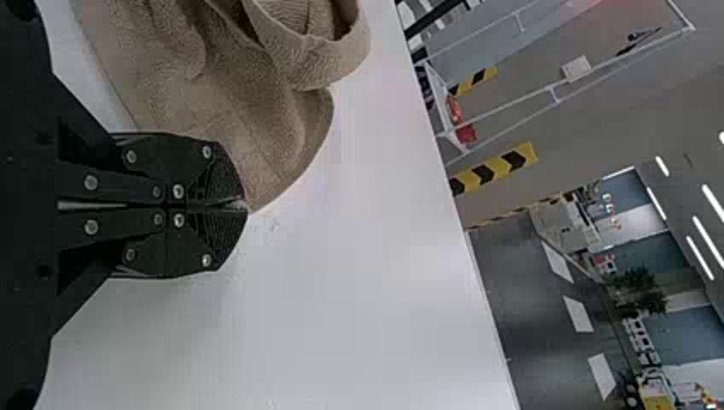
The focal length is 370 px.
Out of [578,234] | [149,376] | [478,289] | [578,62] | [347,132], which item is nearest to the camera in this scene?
[149,376]

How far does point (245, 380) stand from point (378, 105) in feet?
1.13

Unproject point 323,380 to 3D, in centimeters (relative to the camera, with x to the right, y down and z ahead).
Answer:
(-2.6, 10.3, 21.5)

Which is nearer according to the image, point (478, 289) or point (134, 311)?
point (134, 311)

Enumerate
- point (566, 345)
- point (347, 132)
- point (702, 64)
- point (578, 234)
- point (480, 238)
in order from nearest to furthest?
point (347, 132) < point (702, 64) < point (480, 238) < point (566, 345) < point (578, 234)

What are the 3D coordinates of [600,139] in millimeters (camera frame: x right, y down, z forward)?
(1274, -352, 2014)

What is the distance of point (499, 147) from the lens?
2171 millimetres

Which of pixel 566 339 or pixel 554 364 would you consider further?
pixel 566 339

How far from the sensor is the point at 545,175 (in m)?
2.31

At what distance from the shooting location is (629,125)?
1.95 meters

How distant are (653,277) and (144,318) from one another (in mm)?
15320

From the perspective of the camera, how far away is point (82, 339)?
0.451 feet

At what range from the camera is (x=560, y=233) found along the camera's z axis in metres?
7.72

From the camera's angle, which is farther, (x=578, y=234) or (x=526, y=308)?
(x=578, y=234)

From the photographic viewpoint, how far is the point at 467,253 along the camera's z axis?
0.48 meters

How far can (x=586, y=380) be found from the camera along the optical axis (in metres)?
4.83

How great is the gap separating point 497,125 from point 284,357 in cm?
224.1

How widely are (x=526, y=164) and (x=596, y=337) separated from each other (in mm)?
6668

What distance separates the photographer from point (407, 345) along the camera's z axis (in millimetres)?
292

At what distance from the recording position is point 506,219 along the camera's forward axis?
15.587ft

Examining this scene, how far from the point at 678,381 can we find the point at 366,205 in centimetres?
1498.1

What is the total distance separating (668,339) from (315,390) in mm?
15201

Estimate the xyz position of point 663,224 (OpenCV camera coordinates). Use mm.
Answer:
(8831, 632, 10959)
